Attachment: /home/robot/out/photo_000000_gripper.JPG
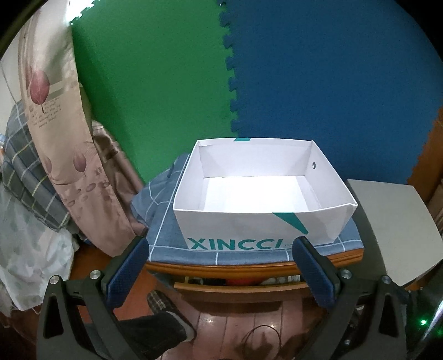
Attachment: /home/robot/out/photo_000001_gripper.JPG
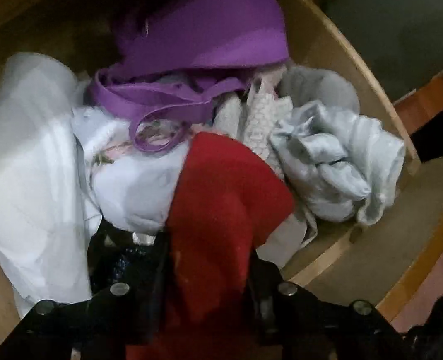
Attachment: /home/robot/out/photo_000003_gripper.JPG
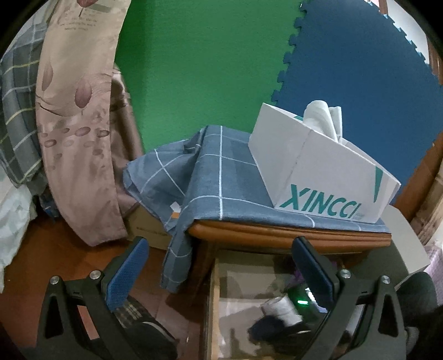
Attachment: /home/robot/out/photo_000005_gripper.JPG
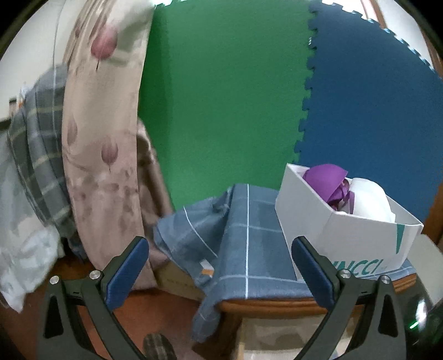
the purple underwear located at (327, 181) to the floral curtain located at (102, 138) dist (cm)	58.3
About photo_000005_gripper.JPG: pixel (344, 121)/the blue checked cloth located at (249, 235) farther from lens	pixel (344, 121)
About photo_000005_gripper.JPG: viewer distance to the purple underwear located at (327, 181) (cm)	26.1
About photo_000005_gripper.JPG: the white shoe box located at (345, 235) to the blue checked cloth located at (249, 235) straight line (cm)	16.4
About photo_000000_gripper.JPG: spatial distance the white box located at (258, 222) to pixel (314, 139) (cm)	47.0
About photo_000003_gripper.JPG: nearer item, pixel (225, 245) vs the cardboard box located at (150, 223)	pixel (225, 245)
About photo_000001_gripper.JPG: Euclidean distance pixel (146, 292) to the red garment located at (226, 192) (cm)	5.3
